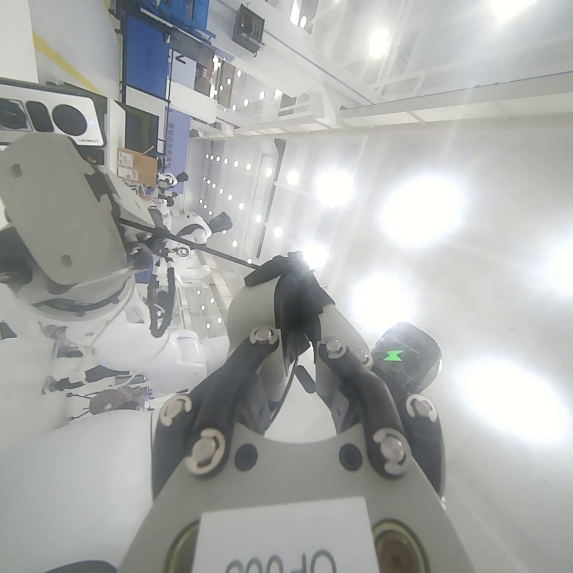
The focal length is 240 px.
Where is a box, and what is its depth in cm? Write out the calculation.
Location: (137, 167)
Endpoints: (133, 181), (140, 153)
Span in the image = √((140 − 133)² + (181 − 153)²) = 29 px
True span ≈ 23.0 cm
Distance = focal length × true span / span in the image = 240 × 23.0 / 29 = 190.3 cm
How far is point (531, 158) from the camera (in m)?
2.820
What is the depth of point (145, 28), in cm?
405.3
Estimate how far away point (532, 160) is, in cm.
281.3
